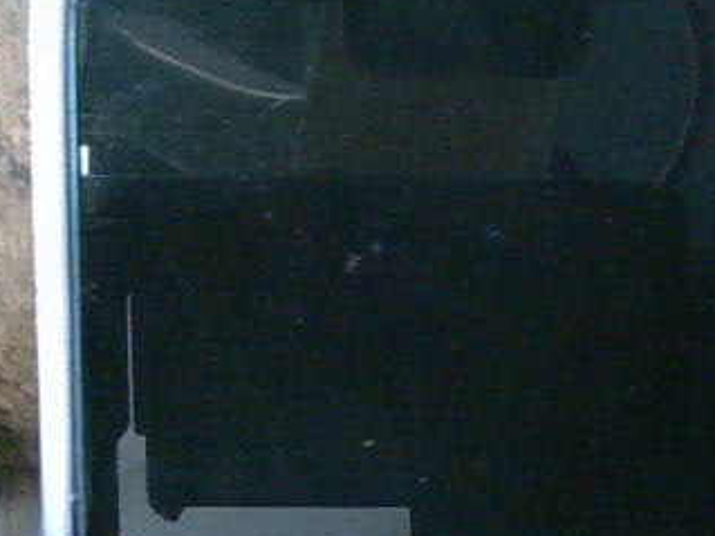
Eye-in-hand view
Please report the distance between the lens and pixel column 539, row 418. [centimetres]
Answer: I'd say 9 centimetres.
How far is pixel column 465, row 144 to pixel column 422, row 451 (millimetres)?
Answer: About 31 millimetres apart.
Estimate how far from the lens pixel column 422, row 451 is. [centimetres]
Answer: The depth is 9 centimetres.
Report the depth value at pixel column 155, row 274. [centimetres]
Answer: 8 centimetres from the camera.
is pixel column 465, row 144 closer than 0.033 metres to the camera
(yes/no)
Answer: No.
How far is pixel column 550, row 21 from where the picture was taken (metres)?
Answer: Pixel column 550, row 21 sits about 0.07 metres away.
